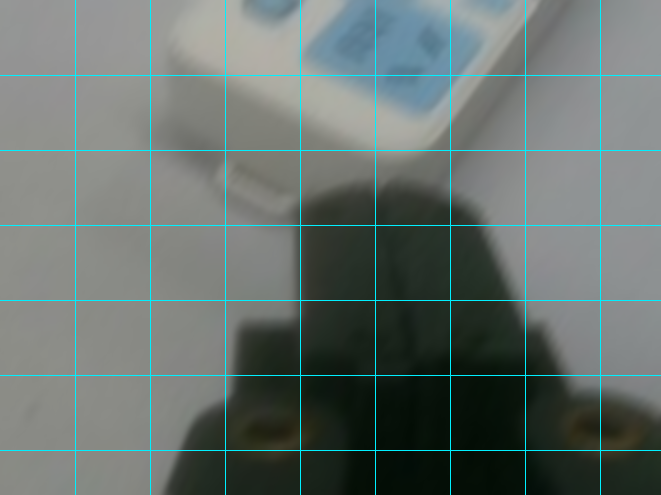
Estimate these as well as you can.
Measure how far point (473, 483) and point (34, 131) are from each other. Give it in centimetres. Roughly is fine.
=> 20 cm.
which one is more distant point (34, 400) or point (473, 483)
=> Point (34, 400).
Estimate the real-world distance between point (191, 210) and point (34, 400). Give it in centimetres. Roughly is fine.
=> 6 cm.
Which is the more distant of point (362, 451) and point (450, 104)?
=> Point (450, 104).
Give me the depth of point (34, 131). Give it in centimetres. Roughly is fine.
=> 25 cm.
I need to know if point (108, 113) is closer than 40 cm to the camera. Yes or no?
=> Yes.
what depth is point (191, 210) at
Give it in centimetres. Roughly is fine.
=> 24 cm.
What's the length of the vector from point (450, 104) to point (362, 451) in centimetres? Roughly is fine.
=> 16 cm.
